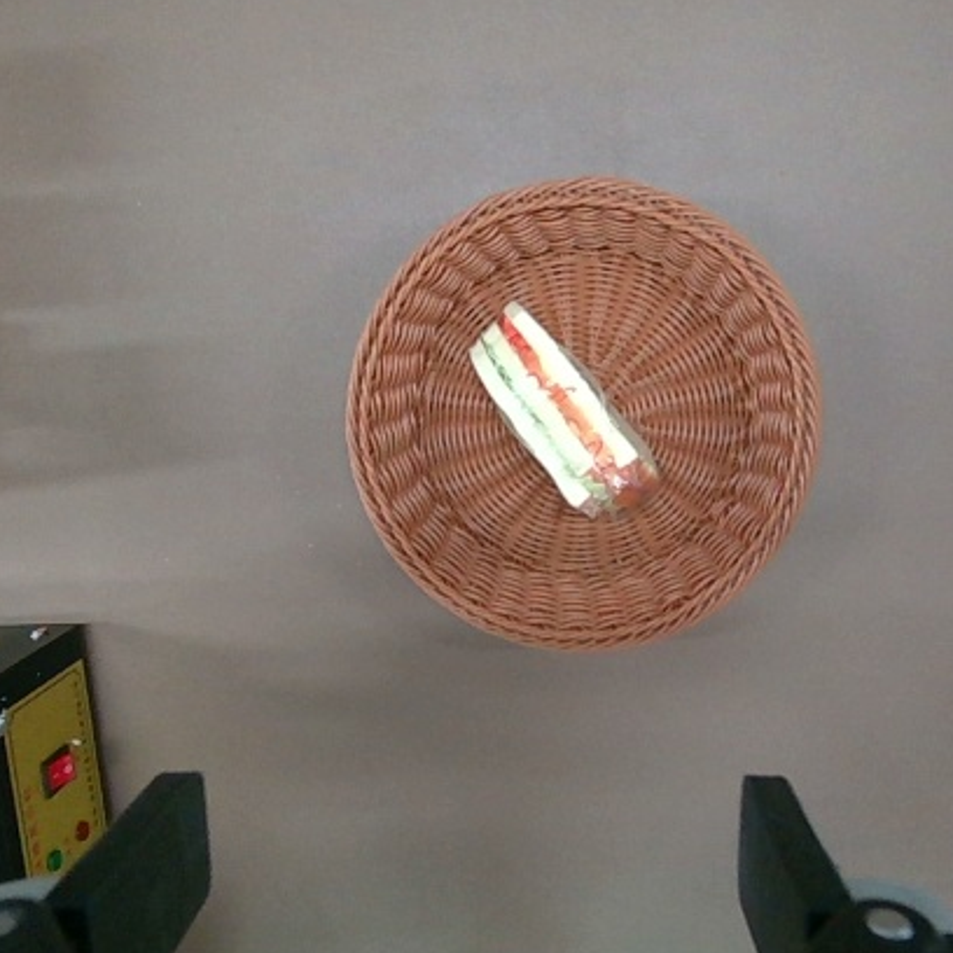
### Still short of the sandwich located at (564, 414) after the jaws advance 500 millimetres straight ahead?
no

### sideways + vertical offset from gripper axis to the sandwich located at (564, 414)
A rough figure will do. Don't use digits.
twenty-three millimetres to the right and forty millimetres up

### Is the round reddish-brown wicker basket located at (428, 533) right of the gripper or left of it?
left

### Going 600 millimetres along the direction the fingers point: short of the round reddish-brown wicker basket located at (428, 533) still?
no

